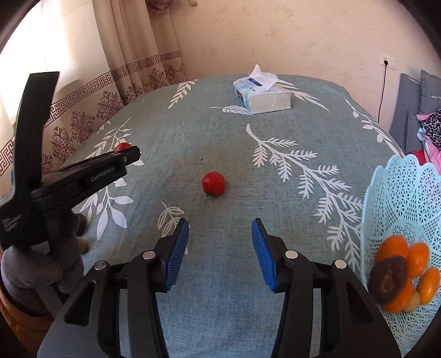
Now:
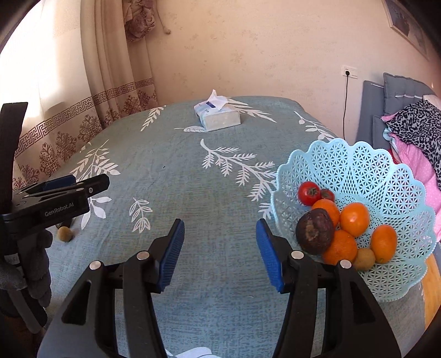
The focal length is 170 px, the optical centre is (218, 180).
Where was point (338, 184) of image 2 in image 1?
[403, 207]
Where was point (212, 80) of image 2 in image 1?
[245, 54]
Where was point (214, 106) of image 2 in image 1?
[260, 84]
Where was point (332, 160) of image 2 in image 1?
[403, 180]
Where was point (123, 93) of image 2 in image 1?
[147, 67]
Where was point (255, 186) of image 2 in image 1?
[321, 201]
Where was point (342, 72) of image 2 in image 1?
[380, 60]
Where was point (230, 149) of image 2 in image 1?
[285, 143]
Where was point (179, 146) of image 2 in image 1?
[218, 131]
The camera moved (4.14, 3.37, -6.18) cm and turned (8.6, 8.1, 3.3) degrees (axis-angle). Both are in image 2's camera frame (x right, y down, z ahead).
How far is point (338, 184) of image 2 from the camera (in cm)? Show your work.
Same point in image 1: (403, 207)
Lens distortion: too large to triangulate
Estimated depth ≈ 19.4 cm
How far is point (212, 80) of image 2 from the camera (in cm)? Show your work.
Same point in image 1: (245, 54)
Lens distortion: too large to triangulate
Estimated depth ≈ 103.1 cm
